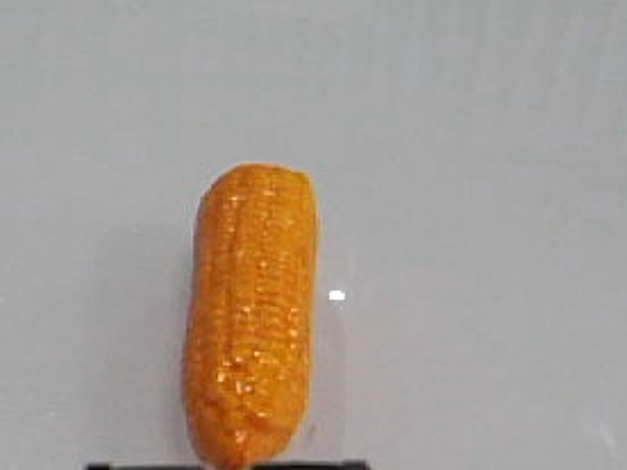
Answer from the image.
> How far do you reckon the point at (435, 309) is from the point at (287, 368)?
A. 61 millimeters
B. 180 millimeters
C. 105 millimeters
C
> What margin of depth does the point at (435, 309) have over the point at (287, 368)?
A. 218 millimeters
B. 140 millimeters
C. 91 millimeters
D. 337 millimeters
C
> Looking at this photo, is the point at (353, 412) or the point at (180, 182) farther from where the picture was taken?
A. the point at (353, 412)
B. the point at (180, 182)
B
> Estimate the true distance between the point at (130, 405) and the point at (362, 173).
A. 182 millimeters
B. 375 millimeters
C. 770 millimeters
D. 1583 millimeters
A
> I'd like to know the distance between the point at (105, 37) and the point at (180, 182).
A. 87 millimeters
B. 157 millimeters
C. 284 millimeters
D. 48 millimeters
B
> For this photo, is the point at (362, 173) or the point at (130, 405) closer to the camera?
A. the point at (362, 173)
B. the point at (130, 405)
B
> How far off is the point at (105, 37) from whoever took this picture?
A. 944 millimeters
B. 597 millimeters
C. 378 millimeters
B
